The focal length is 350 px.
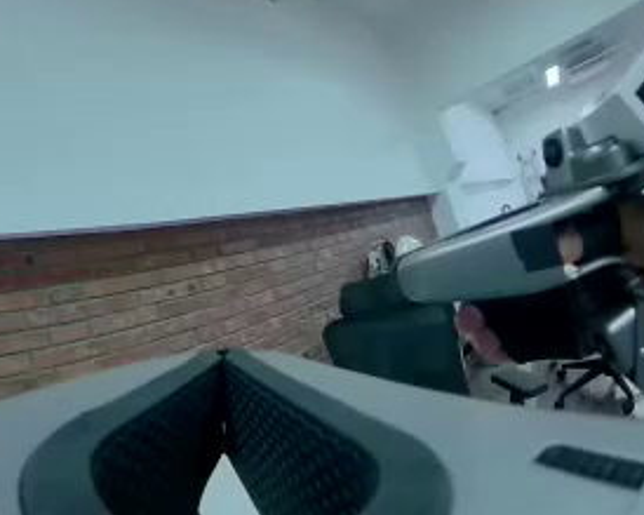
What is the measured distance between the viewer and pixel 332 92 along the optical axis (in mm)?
2022

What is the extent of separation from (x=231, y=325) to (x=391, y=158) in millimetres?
1674

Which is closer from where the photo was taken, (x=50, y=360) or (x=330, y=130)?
(x=50, y=360)

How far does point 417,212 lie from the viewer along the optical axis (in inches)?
114.84

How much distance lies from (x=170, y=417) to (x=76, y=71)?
45.99 inches

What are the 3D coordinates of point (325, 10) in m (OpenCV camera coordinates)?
(0.119, -1.839, 2.308)

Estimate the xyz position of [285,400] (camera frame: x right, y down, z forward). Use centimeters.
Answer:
(-0.8, 3.6, 8.9)

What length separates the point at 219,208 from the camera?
1180 mm

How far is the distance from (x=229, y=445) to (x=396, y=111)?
2.98 metres

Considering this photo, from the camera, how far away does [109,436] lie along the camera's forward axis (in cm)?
6.7

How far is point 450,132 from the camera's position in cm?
310.3

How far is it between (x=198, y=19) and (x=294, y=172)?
2.716 feet

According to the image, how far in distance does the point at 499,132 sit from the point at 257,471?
8510 mm

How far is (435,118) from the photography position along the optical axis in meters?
3.01

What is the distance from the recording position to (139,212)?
933 mm

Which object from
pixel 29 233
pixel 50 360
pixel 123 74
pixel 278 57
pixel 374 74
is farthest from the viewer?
pixel 374 74

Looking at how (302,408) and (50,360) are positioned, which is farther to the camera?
(50,360)

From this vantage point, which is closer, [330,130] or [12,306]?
[12,306]

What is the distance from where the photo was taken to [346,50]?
236.8 centimetres

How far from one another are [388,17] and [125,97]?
9.695ft

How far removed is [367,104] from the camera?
2.36m

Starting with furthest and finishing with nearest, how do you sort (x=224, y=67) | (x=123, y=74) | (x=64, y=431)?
1. (x=224, y=67)
2. (x=123, y=74)
3. (x=64, y=431)

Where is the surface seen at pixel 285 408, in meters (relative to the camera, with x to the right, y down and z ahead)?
(-0.008, 0.038, 0.089)
